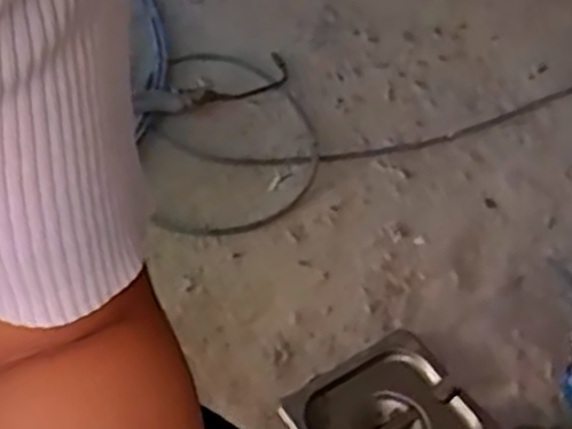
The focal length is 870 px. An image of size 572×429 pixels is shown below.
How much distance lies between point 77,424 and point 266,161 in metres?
0.789

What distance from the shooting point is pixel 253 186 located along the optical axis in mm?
1037

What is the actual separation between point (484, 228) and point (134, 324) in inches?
30.48

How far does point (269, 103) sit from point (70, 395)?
849mm

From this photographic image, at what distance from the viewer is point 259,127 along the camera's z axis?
1096 millimetres

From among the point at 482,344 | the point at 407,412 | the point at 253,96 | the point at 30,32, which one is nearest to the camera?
the point at 30,32

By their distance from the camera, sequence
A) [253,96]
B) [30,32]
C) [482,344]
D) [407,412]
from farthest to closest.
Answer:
[253,96]
[482,344]
[407,412]
[30,32]

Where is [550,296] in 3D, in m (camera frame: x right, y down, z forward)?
(0.293, 0.093, 1.014)

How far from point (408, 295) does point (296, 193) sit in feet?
0.570

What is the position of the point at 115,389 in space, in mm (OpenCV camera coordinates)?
(-60, 61, 297)

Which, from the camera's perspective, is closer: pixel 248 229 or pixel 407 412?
pixel 407 412

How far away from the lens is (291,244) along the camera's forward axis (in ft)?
3.242

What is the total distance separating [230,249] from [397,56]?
40.3 cm

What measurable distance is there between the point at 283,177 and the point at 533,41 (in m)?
0.431

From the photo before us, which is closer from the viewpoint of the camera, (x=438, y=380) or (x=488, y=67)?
(x=438, y=380)

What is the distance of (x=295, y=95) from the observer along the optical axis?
1.120 metres

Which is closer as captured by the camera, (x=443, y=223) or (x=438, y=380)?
(x=438, y=380)

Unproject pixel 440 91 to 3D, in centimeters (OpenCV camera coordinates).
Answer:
(19.7, -15.9, 117.4)

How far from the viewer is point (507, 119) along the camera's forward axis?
1.175 metres

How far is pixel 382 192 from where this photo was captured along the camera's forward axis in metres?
1.052

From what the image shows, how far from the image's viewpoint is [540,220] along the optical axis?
1079 mm

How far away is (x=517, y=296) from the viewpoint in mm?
1014

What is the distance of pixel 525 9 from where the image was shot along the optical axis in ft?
4.164
